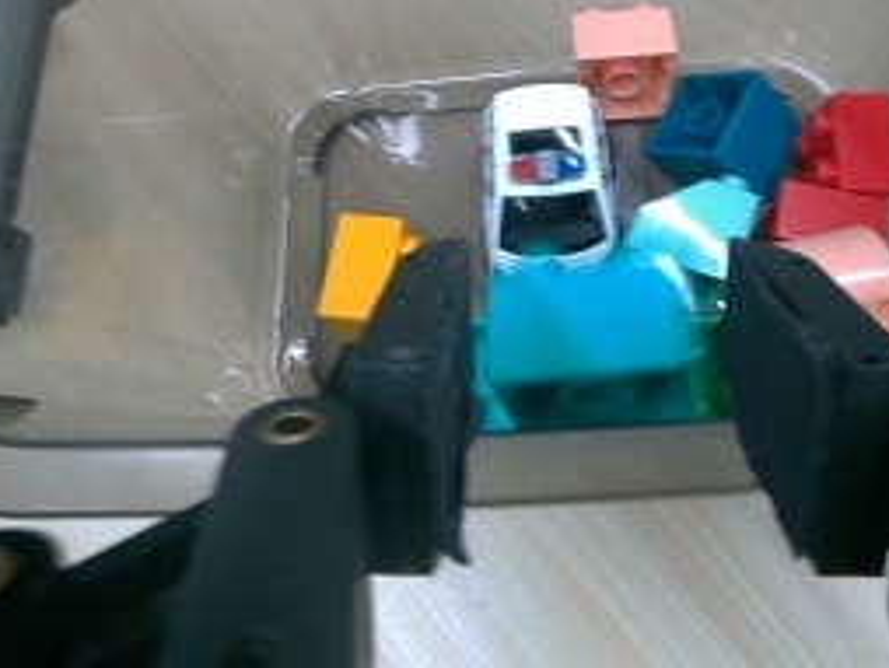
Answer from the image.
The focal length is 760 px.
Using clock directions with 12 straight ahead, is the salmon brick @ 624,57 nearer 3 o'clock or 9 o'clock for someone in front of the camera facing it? 9 o'clock
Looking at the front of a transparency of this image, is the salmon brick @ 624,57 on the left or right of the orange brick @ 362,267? right
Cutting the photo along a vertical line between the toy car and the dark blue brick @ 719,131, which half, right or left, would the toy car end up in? left
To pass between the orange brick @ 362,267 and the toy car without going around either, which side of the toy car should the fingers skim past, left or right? left
